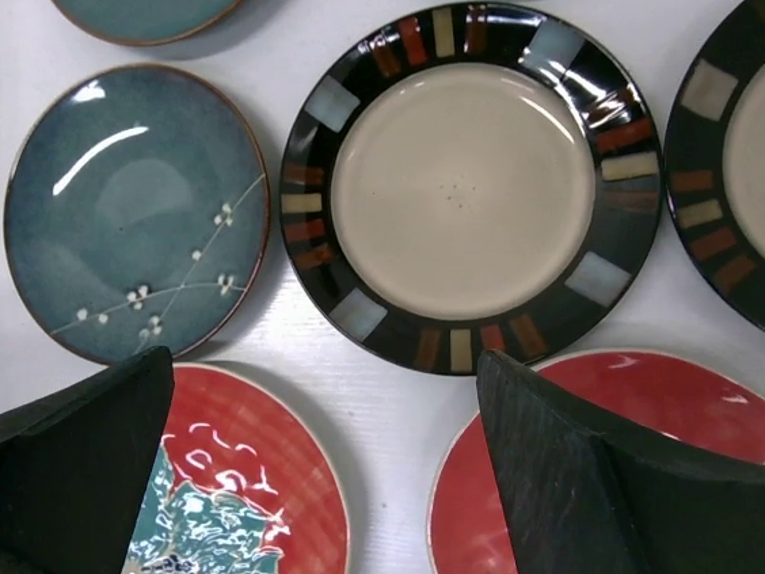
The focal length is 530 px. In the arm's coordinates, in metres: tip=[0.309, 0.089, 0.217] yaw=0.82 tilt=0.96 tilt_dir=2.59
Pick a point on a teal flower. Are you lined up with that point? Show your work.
Teal flower: at (200, 563)
Going straight down, the gripper lands at: (414, 340)
Offset right in the image ≈ -0.151 m
Offset up in the image ≈ -0.157 m
Image right, in the arm's axes = (cos(yaw), sin(yaw)) = (cos(0.82), sin(0.82)) = (0.682, 0.731)
Image up, in the arm's axes = (-sin(yaw), cos(yaw)) = (-0.731, 0.682)
Move = offset right × image right + offset up × image up = -0.151 × (0.682, 0.731) + (-0.157) × (-0.731, 0.682) = (0.012, -0.217) m
Goal = tip + move = (0.309, 0.089) + (0.012, -0.217) = (0.321, -0.128) m
Length of the move = √(0.012² + (-0.217)²) = 0.217 m
Lined up (within 0.02 m)? 0.217 ≥ 0.02, so no
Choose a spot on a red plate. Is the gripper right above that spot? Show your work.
Red plate: at (673, 396)
Going straight down, the gripper lands at: (414, 340)
Offset right in the image ≈ 0.143 m
Offset up in the image ≈ -0.030 m
Image right, in the arm's axes = (cos(yaw), sin(yaw)) = (cos(0.82), sin(0.82)) = (0.682, 0.731)
Image up, in the arm's axes = (-sin(yaw), cos(yaw)) = (-0.731, 0.682)
Move = offset right × image right + offset up × image up = 0.143 × (0.682, 0.731) + (-0.030) × (-0.731, 0.682) = (0.119, 0.084) m
Goal = tip + move = (0.309, 0.089) + (0.119, 0.084) = (0.428, 0.173) m
Length of the move = √(0.119² + 0.084²) = 0.146 m
Lined up (within 0.02 m)? 0.146 ≥ 0.02, so no
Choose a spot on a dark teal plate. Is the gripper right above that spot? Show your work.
Dark teal plate: at (128, 7)
Going straight down, the gripper lands at: (414, 340)
Offset right in the image ≈ -0.210 m
Offset up in the image ≈ 0.242 m
Image right, in the arm's axes = (cos(yaw), sin(yaw)) = (cos(0.82), sin(0.82)) = (0.682, 0.731)
Image up, in the arm's axes = (-sin(yaw), cos(yaw)) = (-0.731, 0.682)
Move = offset right × image right + offset up × image up = -0.210 × (0.682, 0.731) + 0.242 × (-0.731, 0.682) = (-0.320, 0.012) m
Goal = tip + move = (0.309, 0.089) + (-0.320, 0.012) = (-0.011, 0.101) m
Length of the move = √((-0.320)² + 0.012²) = 0.320 m
Lined up (within 0.02 m)? 0.320 ≥ 0.02, so no
